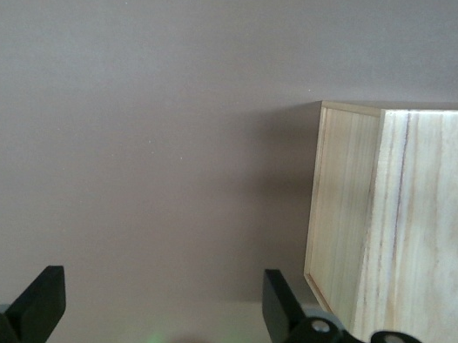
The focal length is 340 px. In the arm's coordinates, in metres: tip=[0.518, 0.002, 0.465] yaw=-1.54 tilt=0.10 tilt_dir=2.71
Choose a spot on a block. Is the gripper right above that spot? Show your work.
Block: at (383, 261)
Going straight down, the gripper lands at: (191, 149)
Error right in the picture ≈ 0.253 m
Error up in the picture ≈ -0.120 m
Picture right, in the arm's axes = (cos(yaw), sin(yaw)) = (cos(-1.54), sin(-1.54)) = (0.031, -1.000)
Picture up, in the arm's axes = (-sin(yaw), cos(yaw)) = (1.000, 0.031)
Move = error right × picture right + error up × picture up = 0.253 × (0.031, -1.000) + (-0.120) × (1.000, 0.031) = (-0.112, -0.257) m
Goal = tip + move = (0.518, 0.002) + (-0.112, -0.257) = (0.406, -0.255) m
Length of the move = √((-0.112)² + (-0.257)²) = 0.280 m
Lined up (within 0.02 m)? 0.280 ≥ 0.02, so no
